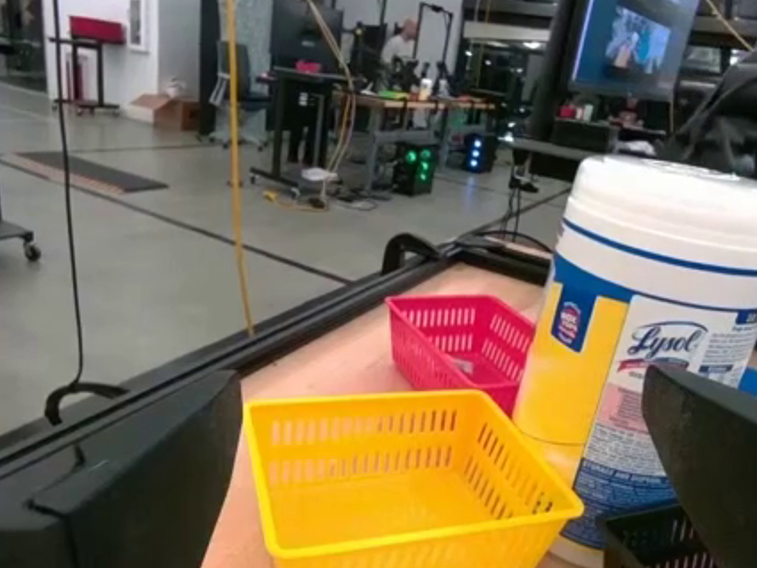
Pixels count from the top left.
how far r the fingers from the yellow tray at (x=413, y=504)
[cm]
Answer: roughly 25.4cm
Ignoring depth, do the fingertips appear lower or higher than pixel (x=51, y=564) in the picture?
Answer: higher
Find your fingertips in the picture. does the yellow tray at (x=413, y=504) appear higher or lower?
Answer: lower
